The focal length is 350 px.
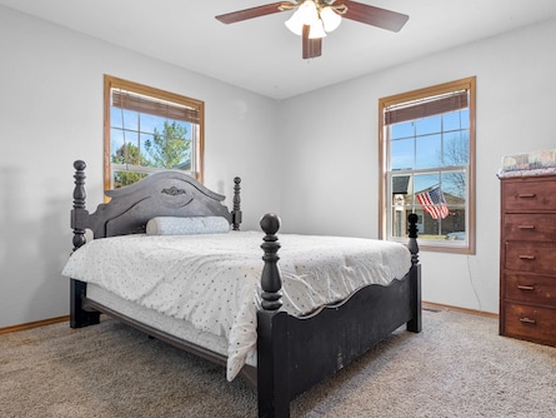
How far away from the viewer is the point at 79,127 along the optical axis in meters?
3.46

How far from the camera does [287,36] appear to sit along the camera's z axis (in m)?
3.34

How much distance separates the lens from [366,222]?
4092 mm

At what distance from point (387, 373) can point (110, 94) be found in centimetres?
352

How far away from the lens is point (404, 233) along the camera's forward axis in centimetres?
390

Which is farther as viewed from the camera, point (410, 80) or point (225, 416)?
point (410, 80)

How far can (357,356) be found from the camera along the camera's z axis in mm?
2026

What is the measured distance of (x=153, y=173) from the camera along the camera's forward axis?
156 inches

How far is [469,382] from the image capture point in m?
1.89

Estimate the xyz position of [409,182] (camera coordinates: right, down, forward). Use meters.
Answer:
(1.50, -0.30, 3.81)

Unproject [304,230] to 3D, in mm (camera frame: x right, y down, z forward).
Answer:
(383, 305, 4767)

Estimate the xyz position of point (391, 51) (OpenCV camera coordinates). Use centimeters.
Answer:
(118, -160, 349)

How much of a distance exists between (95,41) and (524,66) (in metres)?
4.00

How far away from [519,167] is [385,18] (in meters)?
1.53

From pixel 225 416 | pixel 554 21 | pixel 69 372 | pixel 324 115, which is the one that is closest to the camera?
pixel 225 416

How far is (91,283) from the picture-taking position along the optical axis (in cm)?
298

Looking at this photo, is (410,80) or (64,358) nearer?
(64,358)

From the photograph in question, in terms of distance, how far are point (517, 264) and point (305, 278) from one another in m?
1.88

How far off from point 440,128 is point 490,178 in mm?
771

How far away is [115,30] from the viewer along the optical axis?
134 inches

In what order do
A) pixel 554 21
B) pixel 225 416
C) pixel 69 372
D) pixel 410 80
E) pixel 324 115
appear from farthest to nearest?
pixel 324 115
pixel 410 80
pixel 554 21
pixel 69 372
pixel 225 416

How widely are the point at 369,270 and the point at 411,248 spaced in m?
0.73

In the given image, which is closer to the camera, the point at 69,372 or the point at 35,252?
the point at 69,372
